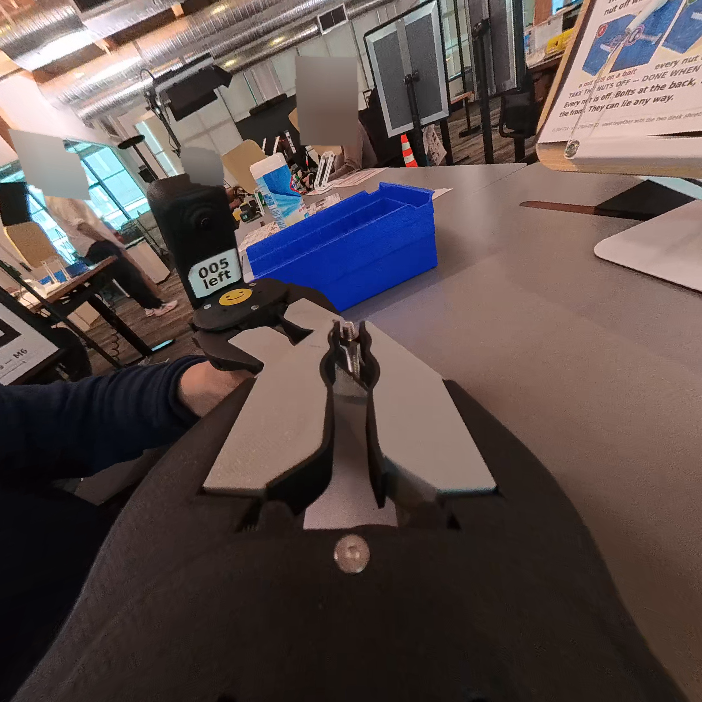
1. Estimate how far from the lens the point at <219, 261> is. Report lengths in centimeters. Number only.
21.9
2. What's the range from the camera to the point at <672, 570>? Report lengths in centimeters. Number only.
13.5
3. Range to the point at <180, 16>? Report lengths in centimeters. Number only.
440.2
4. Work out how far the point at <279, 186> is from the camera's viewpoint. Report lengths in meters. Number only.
0.675
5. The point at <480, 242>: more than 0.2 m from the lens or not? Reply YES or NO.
YES
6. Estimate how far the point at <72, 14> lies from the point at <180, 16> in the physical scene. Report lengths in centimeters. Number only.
248.8
